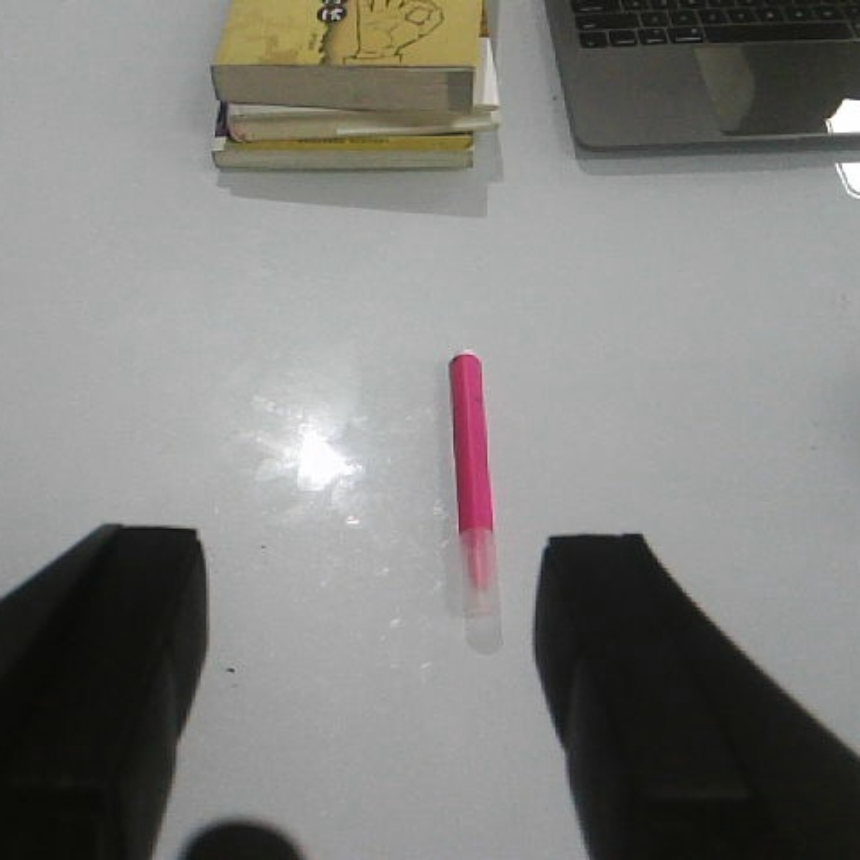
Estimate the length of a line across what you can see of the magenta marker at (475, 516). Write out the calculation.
True span ~ 13.8 cm
Edges: (465, 353), (484, 648)
Span in pixels = sqrt((484 - 465)**2 + (648 - 353)**2) = 296 px
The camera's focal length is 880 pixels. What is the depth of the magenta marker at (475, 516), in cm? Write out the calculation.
Distance = focal length * true span / span in pixels = 880 * 13.8 / 296 = 41.0 cm
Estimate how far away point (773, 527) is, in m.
0.39
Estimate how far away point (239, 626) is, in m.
0.37
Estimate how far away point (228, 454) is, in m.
0.42
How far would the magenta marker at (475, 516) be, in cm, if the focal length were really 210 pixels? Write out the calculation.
Distance = focal length * true span / span in pixels = 210 * 13.8 / 296 = 9.8 cm
